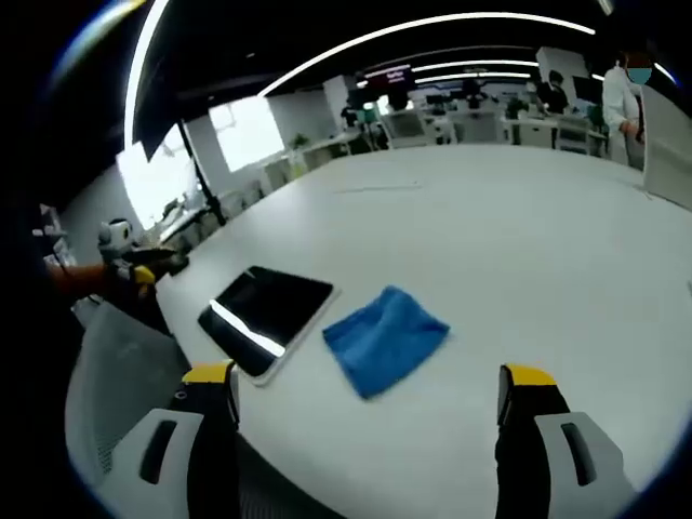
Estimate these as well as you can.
Compared with the spot at (276, 133), is the spot at (236, 298) closer to the camera? (yes/no)
Answer:
yes
Need depth of the spot at (391, 406) from the camera.
Answer:
15.5 cm
What's the camera's distance to the spot at (303, 121)?
Answer:
500.8 cm
Estimate how far from the lens the spot at (410, 358) is.
Answer:
18.3 cm
Need depth of the spot at (358, 204) from the camera.
Answer:
52.2 cm
Tell me how far into the scene the spot at (374, 107) sits, measured from the camera.
Answer:
348.4 cm
